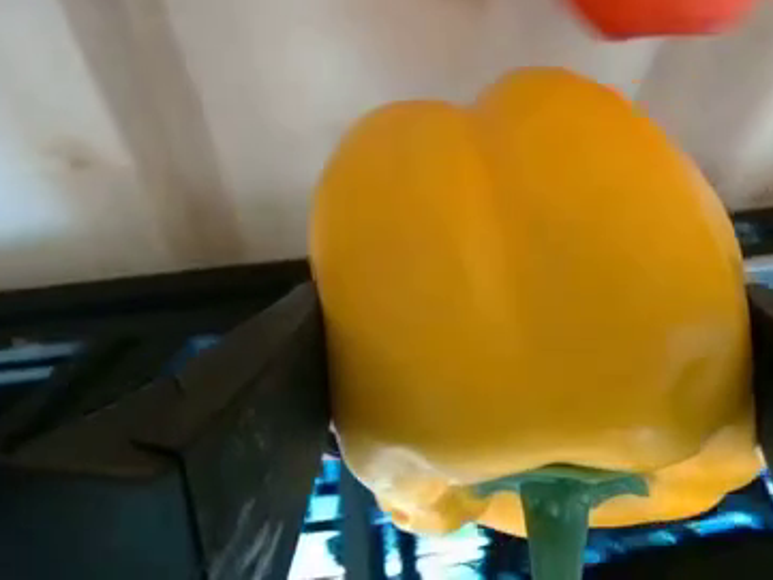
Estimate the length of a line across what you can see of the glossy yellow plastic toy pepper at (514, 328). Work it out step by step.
Actual size ≈ 5.5 cm
Endpoints: (329, 353), (745, 299)
Size in pixels = √((745 - 329)² + (353 - 299)²) = 419 px
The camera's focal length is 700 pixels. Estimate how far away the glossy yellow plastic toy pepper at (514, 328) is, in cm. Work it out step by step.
Distance from the camera = focal length · actual size / size in pixels = 700 · 5.5 / 419 = 9.2 cm
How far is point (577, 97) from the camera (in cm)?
10.1
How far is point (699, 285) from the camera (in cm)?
8.7
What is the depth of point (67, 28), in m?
0.138
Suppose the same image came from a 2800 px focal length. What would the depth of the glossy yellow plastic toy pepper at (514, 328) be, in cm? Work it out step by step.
Distance from the camera = focal length · actual size / size in pixels = 2800 · 5.5 / 419 = 36.8 cm
